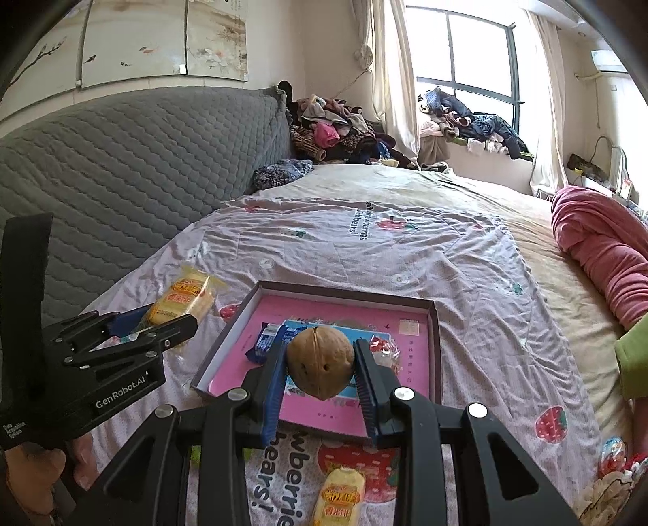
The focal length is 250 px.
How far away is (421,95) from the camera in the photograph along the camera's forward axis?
6.614 ft

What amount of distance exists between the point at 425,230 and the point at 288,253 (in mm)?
366

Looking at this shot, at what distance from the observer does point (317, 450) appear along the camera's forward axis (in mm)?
235

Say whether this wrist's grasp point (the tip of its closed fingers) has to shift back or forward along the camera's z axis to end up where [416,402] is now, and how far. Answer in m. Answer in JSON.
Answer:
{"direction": "back", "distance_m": 0.057}

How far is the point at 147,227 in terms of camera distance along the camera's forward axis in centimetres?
63.6

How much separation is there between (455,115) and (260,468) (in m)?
3.047

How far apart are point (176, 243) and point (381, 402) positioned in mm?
711

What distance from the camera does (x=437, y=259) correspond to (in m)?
0.486

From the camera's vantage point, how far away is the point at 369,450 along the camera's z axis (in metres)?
0.228

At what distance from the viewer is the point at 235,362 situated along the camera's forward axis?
335 millimetres

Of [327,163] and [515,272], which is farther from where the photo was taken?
[327,163]

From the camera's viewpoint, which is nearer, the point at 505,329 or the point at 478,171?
the point at 505,329

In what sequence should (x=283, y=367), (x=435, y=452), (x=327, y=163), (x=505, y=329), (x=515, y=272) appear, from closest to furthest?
(x=435, y=452) < (x=283, y=367) < (x=505, y=329) < (x=515, y=272) < (x=327, y=163)

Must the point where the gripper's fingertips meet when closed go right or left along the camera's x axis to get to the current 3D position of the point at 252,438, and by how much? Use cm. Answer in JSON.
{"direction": "left", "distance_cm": 2.3}

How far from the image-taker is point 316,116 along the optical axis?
61.38 inches

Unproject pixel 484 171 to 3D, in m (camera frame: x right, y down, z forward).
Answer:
(1.715, -1.174, 2.010)

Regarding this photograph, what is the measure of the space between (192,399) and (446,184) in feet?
4.286

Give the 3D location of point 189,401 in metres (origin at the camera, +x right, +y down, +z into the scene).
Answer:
(-0.182, 0.164, 0.280)

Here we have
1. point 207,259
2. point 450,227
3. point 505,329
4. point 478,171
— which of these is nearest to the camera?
point 505,329

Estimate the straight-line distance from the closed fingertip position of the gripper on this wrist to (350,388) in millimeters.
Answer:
195

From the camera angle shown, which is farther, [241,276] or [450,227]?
[450,227]

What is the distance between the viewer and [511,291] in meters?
0.401

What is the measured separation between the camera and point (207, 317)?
413mm

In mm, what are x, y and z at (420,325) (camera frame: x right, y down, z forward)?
(155, 67, 364)

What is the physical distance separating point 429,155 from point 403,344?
2.387 meters

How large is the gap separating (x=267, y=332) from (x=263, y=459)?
0.578ft

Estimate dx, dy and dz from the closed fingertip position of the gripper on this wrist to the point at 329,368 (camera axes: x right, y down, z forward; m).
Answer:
(0.002, 0.000, -0.026)
